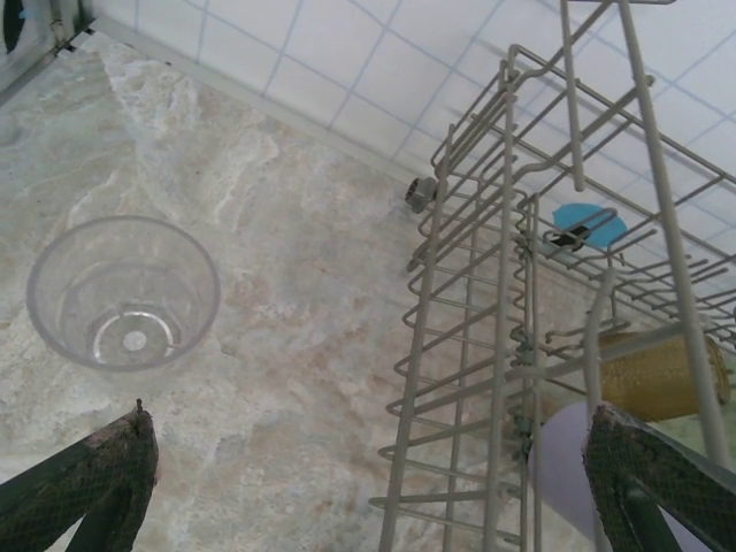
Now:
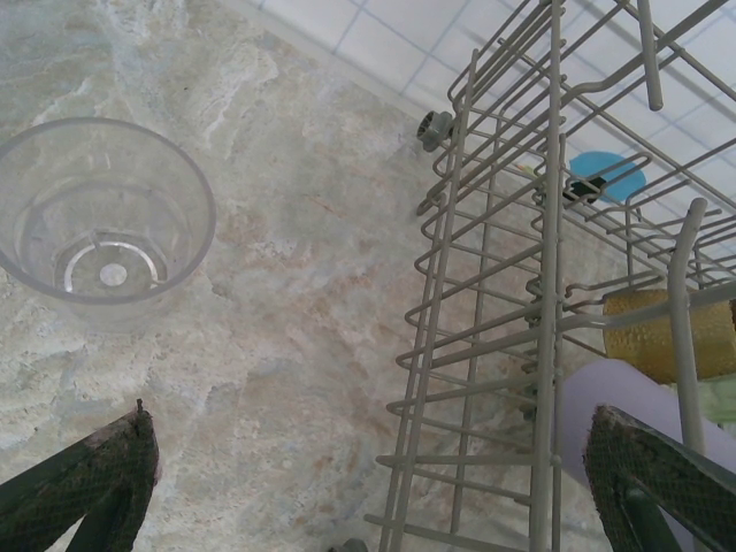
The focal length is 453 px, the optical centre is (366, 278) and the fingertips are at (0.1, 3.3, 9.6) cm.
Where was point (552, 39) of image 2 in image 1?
[506, 123]
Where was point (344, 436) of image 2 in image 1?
[342, 481]
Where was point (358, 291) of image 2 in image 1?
[353, 345]
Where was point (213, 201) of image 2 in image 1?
[217, 279]
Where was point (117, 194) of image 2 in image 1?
[139, 273]
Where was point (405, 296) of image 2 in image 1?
[398, 347]
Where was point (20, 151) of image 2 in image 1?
[60, 247]
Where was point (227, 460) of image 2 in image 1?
[234, 506]
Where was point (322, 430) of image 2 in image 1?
[322, 476]
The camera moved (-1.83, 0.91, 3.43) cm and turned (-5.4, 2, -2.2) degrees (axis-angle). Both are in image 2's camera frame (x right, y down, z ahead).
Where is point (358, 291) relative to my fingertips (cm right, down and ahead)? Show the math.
In image 1: (353, 345)
Lens distortion: small
Without the rotation = (353, 345) rotated by (5.4, -2, 2.2) degrees = (336, 301)
Disparity in x = 336 − 358 = -22 px
Pixels from centre = 336 − 366 = -30 px
Depth = (focal length × move right − pixels from centre × move ahead) ÷ disparity = (453 × (-1.83) − (-30) × 3.43) ÷ (-22) = (-828.99 − (-102.9)) ÷ (-22) = -726.09 ÷ (-22) = 33.0 cm
Right of the camera = (x − centre x) × depth ÷ focal length = (358 − 366) × 33.0 ÷ 453 = -0.6 cm
Down from the camera = (y − centre y) × depth ÷ focal length = (291 − 278) × 33.0 ÷ 453 = 0.9 cm
From the fingertips = (right, down, depth) − fingertips = (-0.6, 0.9, 33.0) − (0.1, 3.3, 9.6) = (-0.7, -2.4, 23.4) cm
If I closed now, would that point be between the fingertips? no
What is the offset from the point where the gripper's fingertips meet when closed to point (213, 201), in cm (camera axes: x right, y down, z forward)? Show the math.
In image 1: (217, 279)
Lens distortion: small
Without the rotation = (217, 279) rotated by (5.4, -2, 2.2) degrees = (199, 230)
Disparity in y = 230 − 201 = 29 px
Pixels from centre = 230 − 278 = -48 px
Depth = (focal length × move down − pixels from centre × move ahead) ÷ disparity = (453 × 0.91 − (-48) × 3.43) ÷ 29 = (412.23 − (-164.64)) ÷ 29 = 576.87 ÷ 29 = 19.9 cm
Right of the camera = (x − centre x) × depth ÷ focal length = (213 − 366) × 19.9 ÷ 453 = -6.7 cm
Down from the camera = (y − centre y) × depth ÷ focal length = (201 − 278) × 19.9 ÷ 453 = -3.4 cm
From the fingertips = (right, down, depth) − fingertips = (-6.7, -3.4, 19.9) − (0.1, 3.3, 9.6) = (-6.8, -6.7, 10.3) cm
If I closed now, would that point be between the fingertips? no
